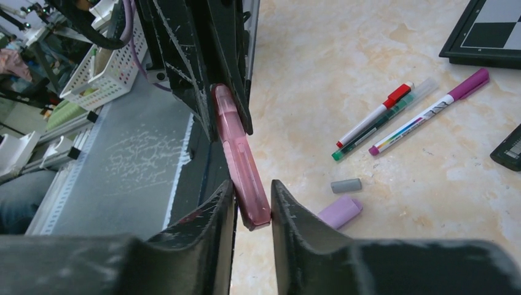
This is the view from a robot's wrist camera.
How far into the scene is the pink highlighter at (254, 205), counting from the camera? Answer in a sentence. -> The camera sees the pink highlighter at a depth of 12.8 cm.
